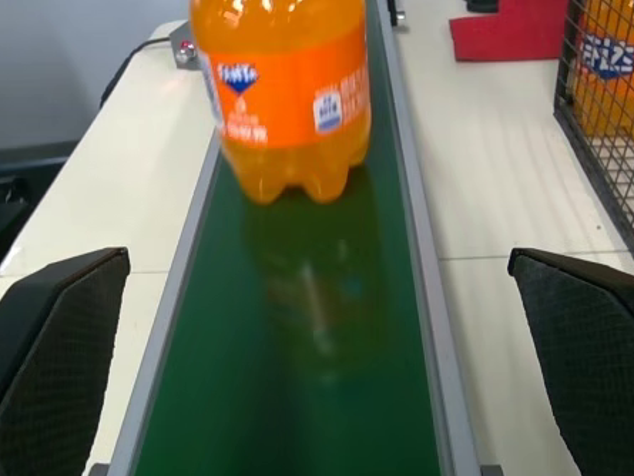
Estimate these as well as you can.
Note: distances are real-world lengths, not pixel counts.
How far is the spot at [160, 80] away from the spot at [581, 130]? 372 millimeters
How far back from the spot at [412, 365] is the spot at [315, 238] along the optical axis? 44 millimeters
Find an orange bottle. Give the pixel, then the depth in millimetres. [275, 40], 190 millimeters
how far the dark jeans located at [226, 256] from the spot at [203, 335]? can't see any dark jeans
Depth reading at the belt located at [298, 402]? 156 millimeters
